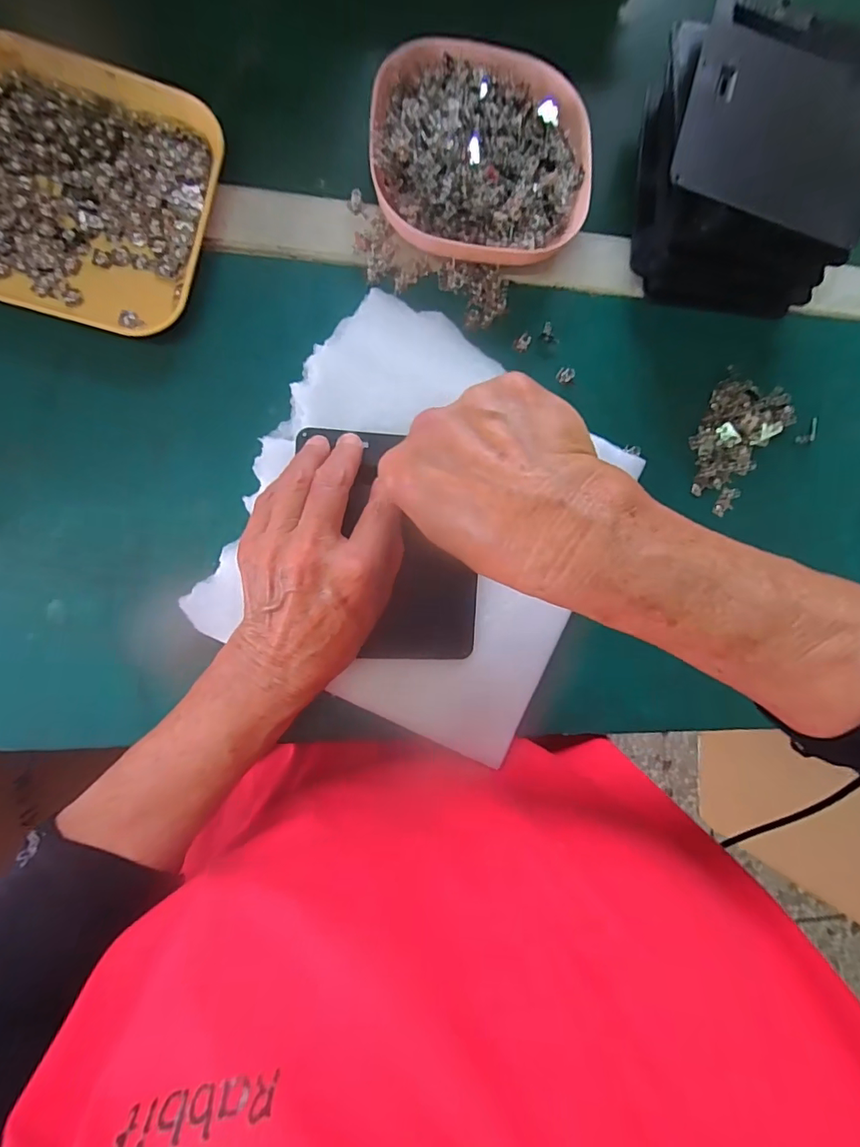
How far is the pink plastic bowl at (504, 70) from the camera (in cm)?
31.6
